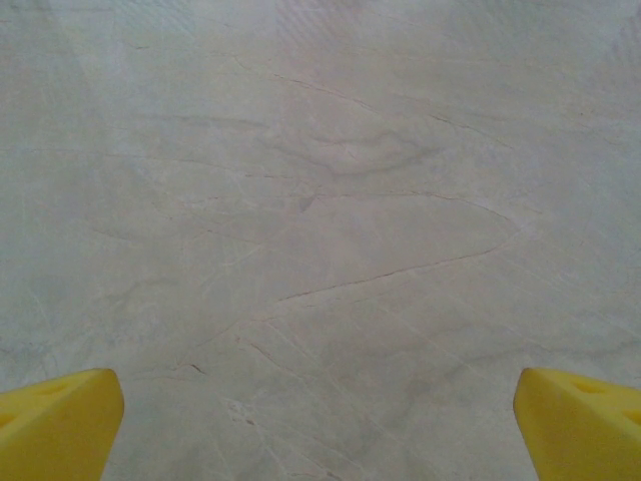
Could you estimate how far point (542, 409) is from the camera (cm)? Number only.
8.3
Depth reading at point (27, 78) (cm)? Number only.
24.1
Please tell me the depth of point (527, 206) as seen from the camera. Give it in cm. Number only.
19.5
